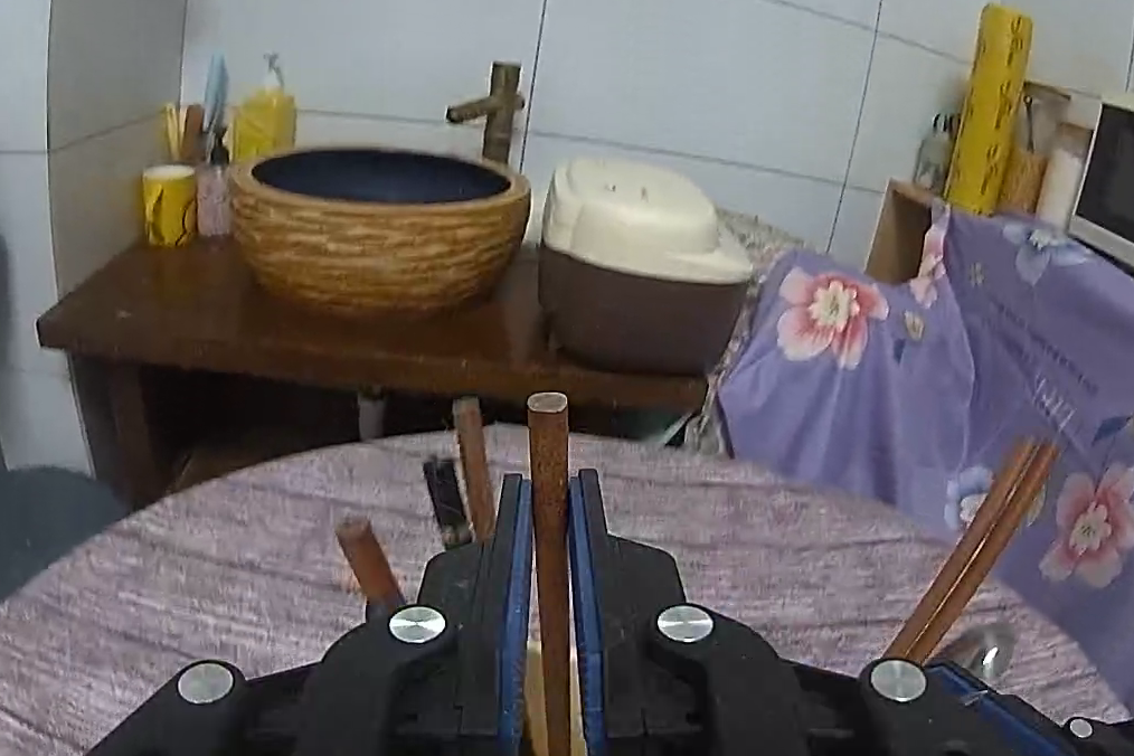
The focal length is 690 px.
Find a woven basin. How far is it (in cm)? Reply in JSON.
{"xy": [383, 227], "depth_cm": 68.3}
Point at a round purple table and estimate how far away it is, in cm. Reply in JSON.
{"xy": [192, 641], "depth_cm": 32.8}
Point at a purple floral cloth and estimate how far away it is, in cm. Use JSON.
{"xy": [1109, 417], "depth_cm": 62.0}
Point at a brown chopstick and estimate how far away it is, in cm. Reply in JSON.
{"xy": [547, 462], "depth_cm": 12.0}
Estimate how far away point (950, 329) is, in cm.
91.2
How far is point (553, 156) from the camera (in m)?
1.108
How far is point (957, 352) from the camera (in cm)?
86.4
